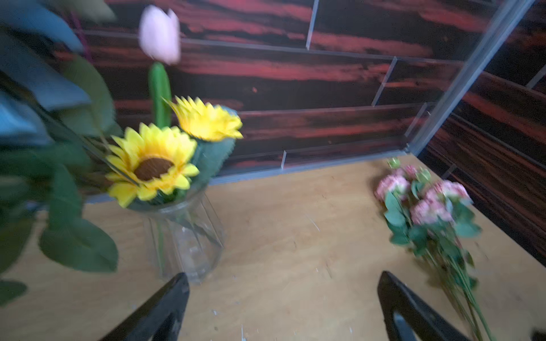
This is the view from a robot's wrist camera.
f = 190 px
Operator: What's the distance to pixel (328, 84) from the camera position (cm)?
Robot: 40.9 centimeters
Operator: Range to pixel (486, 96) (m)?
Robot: 0.512 meters
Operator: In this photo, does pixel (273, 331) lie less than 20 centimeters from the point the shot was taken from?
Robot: no
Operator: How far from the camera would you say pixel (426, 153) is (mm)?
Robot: 670 millimeters
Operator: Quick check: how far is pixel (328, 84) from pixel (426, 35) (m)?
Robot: 0.237 meters
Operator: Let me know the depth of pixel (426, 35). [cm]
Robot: 41.5 centimeters
